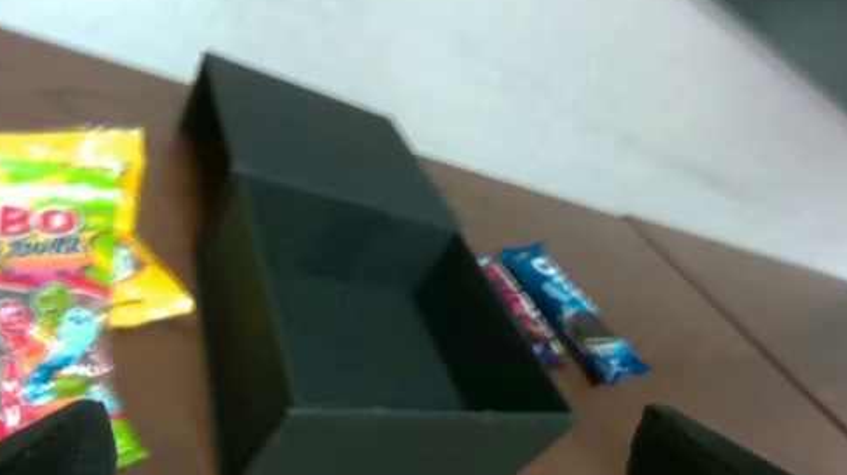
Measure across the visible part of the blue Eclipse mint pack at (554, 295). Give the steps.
Physical size ≈ 17.8 cm
Edges: (513, 247), (623, 377)
Size in pixels = √((623 − 513)² + (377 − 247)²) = 170 px
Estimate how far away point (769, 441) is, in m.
0.644
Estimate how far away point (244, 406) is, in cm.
28.4
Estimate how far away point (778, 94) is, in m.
1.093
